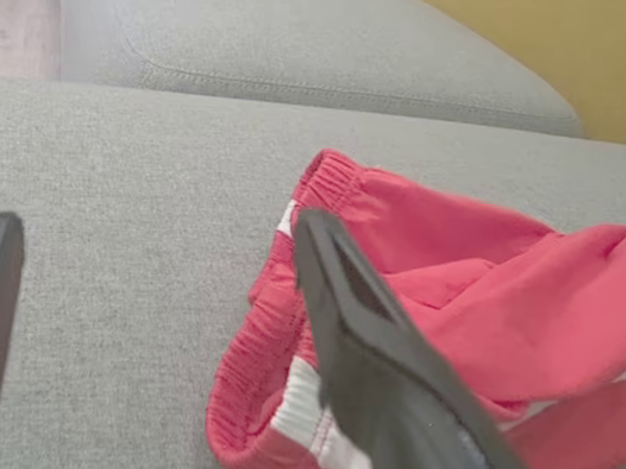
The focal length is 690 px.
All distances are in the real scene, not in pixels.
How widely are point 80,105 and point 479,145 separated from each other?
28.4 centimetres

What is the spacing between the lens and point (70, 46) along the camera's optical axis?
91.2cm

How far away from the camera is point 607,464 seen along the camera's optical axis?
0.26 metres

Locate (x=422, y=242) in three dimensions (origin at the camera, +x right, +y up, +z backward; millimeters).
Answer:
(43, -3, -298)

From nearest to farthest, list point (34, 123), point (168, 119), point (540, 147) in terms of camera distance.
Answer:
point (34, 123) < point (168, 119) < point (540, 147)

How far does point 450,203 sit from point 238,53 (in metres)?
0.43

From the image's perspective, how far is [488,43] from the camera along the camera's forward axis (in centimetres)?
95.9

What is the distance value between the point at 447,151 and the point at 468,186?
0.06m

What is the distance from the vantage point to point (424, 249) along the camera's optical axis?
0.30 m

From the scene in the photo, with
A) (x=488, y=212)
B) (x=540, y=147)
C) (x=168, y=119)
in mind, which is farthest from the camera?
(x=540, y=147)

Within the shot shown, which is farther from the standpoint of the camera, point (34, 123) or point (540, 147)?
point (540, 147)

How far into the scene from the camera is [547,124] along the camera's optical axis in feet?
2.68

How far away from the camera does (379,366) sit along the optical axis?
0.08m

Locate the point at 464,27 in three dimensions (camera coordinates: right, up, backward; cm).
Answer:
(21.4, 30.0, -103.0)

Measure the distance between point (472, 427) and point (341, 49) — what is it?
0.71 m

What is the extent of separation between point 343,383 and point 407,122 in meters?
0.47

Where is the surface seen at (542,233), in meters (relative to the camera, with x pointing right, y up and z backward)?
(0.095, 0.001, -0.320)

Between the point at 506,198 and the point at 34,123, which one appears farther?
the point at 506,198

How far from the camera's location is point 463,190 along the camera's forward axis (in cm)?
42.1

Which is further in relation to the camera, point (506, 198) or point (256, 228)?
point (506, 198)

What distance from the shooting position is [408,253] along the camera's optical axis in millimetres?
295

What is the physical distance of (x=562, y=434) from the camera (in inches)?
9.91

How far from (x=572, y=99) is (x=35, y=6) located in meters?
1.41
